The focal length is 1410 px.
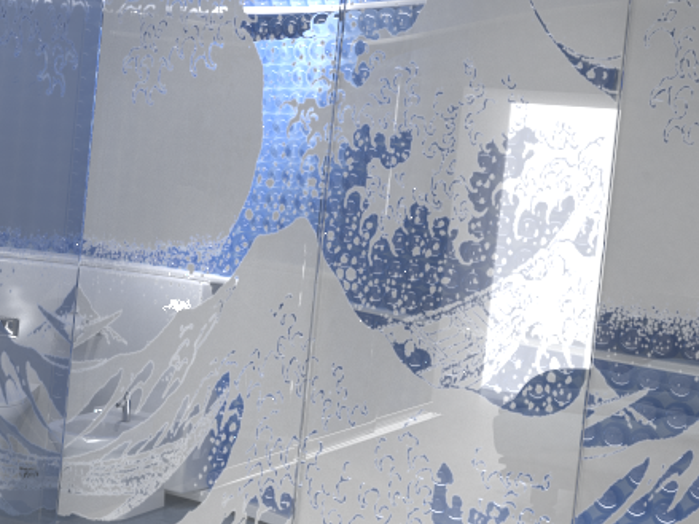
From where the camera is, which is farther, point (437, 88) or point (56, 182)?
point (56, 182)

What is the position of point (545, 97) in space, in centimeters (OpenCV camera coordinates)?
(56, -47, 413)

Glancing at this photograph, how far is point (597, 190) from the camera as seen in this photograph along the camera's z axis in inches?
161

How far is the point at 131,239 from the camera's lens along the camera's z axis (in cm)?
464

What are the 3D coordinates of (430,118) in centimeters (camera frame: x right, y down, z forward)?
(24, -43, 427)

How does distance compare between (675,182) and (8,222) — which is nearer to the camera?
(675,182)

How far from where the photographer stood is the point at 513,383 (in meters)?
4.18

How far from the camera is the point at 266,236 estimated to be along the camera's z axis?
4.45m

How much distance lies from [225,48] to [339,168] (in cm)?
55

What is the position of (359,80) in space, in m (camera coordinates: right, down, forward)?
(0.03, -0.56, 4.36)

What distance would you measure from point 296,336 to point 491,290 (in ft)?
2.08

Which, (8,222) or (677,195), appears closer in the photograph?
(677,195)

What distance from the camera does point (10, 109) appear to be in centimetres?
432

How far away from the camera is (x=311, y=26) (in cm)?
438

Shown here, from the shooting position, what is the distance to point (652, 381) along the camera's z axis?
4.06 metres

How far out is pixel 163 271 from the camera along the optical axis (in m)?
4.59

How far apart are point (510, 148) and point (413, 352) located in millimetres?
675

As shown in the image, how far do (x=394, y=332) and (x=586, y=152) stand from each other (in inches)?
30.9

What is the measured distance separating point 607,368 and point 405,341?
60cm

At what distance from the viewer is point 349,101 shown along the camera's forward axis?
4.37 m

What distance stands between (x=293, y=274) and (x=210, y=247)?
303mm
